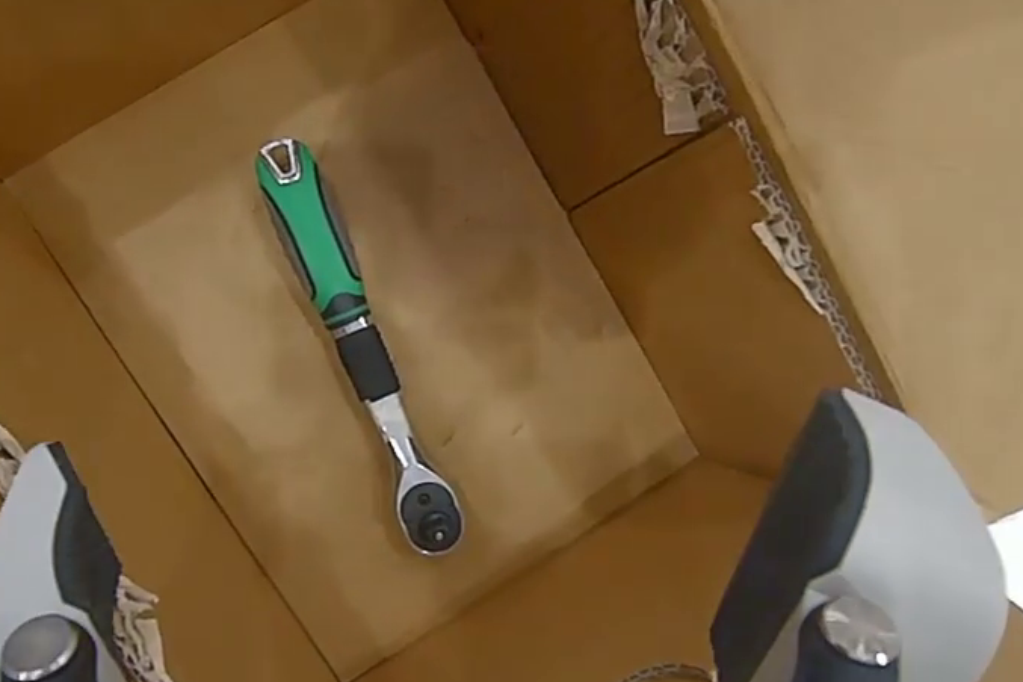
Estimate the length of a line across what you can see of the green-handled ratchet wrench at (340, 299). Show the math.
Actual size ~ 20.7 cm
Endpoints: (273, 141), (448, 551)
Size in pixels = sqrt((448 - 273)**2 + (551 - 141)**2) = 446 px
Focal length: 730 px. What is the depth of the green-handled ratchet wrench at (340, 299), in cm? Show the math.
Distance = focal length * actual size / size in pixels = 730 * 20.7 / 446 = 33.9 cm
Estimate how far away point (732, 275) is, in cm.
25.6
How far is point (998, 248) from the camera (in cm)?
20.2
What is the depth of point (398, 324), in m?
0.359
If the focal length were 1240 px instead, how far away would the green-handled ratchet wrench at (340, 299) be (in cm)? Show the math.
Distance = focal length * actual size / size in pixels = 1240 * 20.7 / 446 = 57.6 cm
